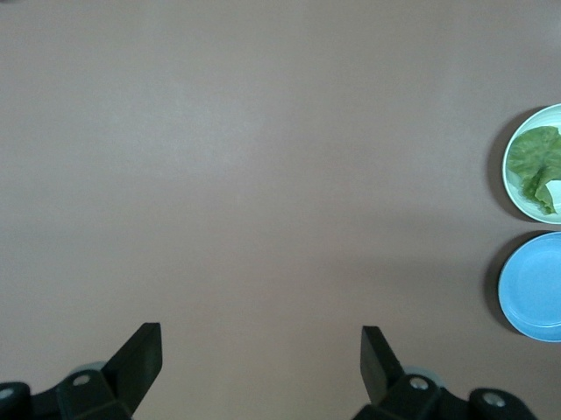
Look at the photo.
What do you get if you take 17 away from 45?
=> Taking 17 away from 45 leaves 28.
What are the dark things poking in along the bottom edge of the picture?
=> Black robot gripper fingers
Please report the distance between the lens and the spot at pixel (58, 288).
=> 0.650 metres
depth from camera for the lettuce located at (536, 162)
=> 0.570 metres
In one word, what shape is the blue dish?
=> Round
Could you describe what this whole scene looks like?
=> A mostly bare, pale greyish-beige surface fills the view, with two round dishes partly cut off at the right edge, one of them holding something green and leafy. Two black gripper parts reach in from the bottom of the picture.
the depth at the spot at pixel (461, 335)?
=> 0.623 metres
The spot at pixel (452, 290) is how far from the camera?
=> 0.614 metres
